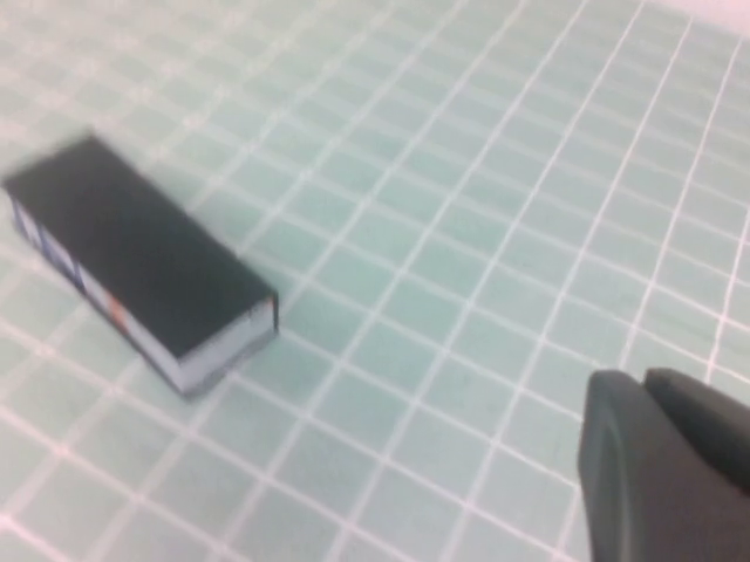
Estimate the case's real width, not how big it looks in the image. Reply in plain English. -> 7.5 cm, roughly.
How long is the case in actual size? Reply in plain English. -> 17.8 cm.
